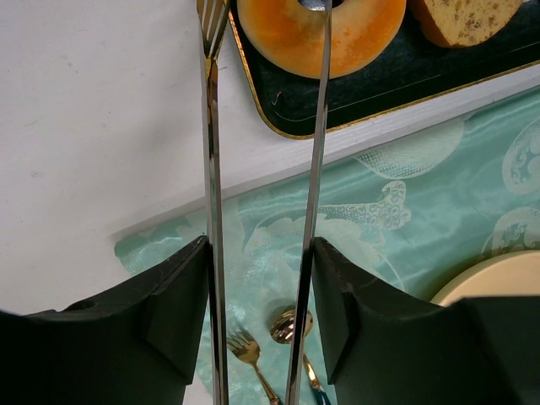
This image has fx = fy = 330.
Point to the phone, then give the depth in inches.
I can't spot any phone.
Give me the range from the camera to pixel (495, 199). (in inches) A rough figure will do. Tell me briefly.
About 11 inches from the camera.
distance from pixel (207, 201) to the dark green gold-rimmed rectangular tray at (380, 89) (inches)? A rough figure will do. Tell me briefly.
It comes to 6 inches.
